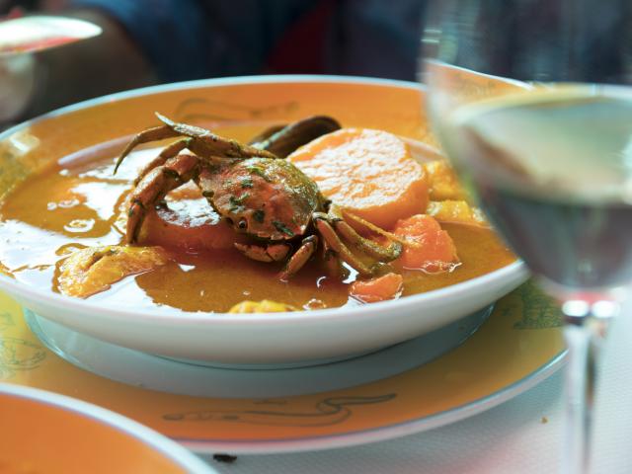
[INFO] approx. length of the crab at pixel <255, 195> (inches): 4.7
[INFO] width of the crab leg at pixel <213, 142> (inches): 0.4
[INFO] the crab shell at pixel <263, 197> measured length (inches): 2.0
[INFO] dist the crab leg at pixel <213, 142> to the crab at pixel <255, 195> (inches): 1.4
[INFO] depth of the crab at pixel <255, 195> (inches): 20.8
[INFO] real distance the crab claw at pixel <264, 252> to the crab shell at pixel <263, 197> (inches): 0.9
